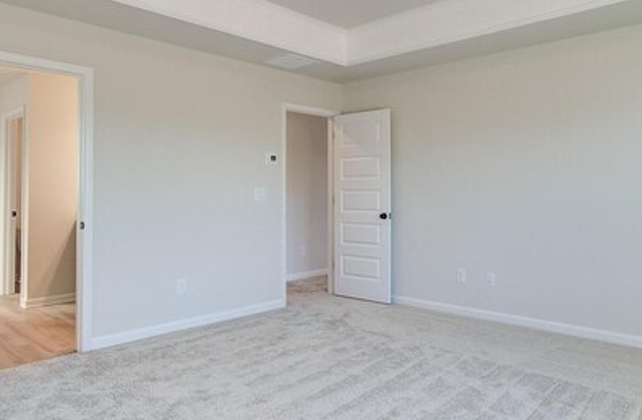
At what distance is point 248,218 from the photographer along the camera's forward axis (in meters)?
4.95

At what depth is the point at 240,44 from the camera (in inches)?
166

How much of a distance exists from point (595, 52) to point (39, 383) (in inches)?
186

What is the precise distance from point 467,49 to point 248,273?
2983mm

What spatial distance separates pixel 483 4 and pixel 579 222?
6.49 feet

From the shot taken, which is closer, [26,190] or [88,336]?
[88,336]

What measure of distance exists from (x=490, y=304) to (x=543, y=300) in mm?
501

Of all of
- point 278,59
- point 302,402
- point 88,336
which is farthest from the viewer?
point 278,59

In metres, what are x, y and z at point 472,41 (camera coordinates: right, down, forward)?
(1.30, -1.45, 4.09)

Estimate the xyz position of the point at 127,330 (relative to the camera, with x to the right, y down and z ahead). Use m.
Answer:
(-1.56, 0.96, 4.07)

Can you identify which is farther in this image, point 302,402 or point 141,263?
point 141,263

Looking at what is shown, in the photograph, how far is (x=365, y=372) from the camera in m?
3.32

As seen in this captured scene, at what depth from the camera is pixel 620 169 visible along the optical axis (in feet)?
12.6

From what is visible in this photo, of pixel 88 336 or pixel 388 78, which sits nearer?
pixel 88 336

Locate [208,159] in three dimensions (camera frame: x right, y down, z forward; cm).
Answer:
(-105, -48, 457)

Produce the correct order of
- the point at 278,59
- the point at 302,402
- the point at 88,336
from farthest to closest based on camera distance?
the point at 278,59, the point at 88,336, the point at 302,402

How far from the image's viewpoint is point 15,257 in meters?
5.92

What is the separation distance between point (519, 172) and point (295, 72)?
8.23 feet

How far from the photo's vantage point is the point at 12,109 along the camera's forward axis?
5634 mm

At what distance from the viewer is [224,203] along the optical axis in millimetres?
4730

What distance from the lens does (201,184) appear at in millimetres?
4532

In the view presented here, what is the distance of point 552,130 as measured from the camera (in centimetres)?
419

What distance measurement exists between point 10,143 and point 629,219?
6.42m
